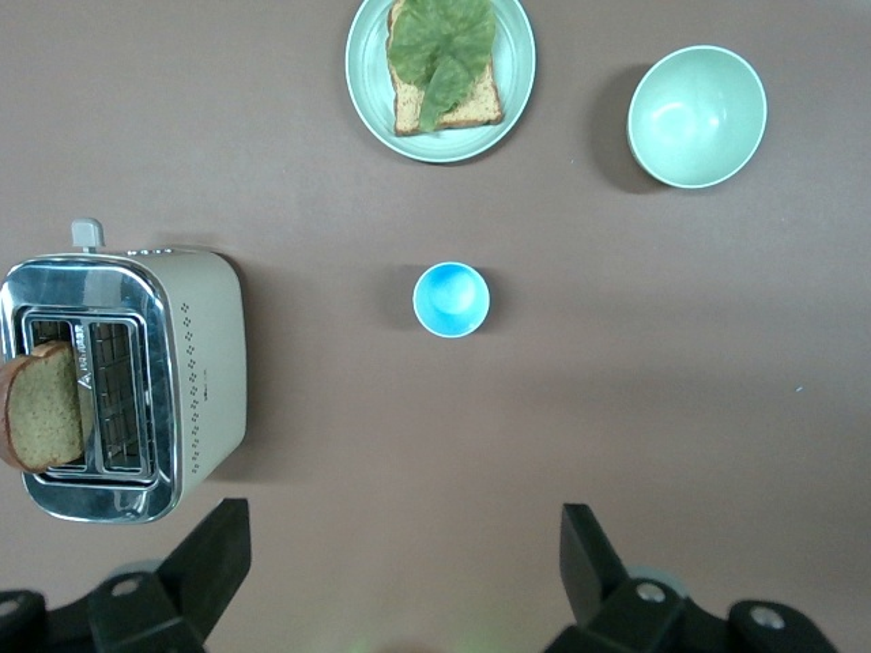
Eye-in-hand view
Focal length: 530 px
[request] Relative to the camera, where is the pale blue cup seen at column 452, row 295? Axes are x right, y down, z forward; units are centimeters.
[reply] (1.5, -4.2, 61.0)
[request] Taking the camera as the origin, where is the toaster? Express it as x, y, z in centimeters along x right, y down, z forward.
[reply] (-24.8, -0.8, 45.3)
